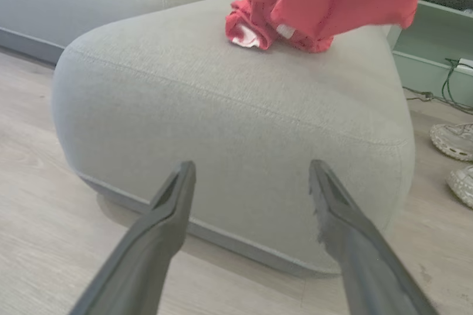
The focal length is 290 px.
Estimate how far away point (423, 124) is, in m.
1.278
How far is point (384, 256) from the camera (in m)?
0.068
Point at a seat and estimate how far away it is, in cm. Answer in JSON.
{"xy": [238, 107], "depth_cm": 38.4}
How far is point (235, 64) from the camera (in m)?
0.415
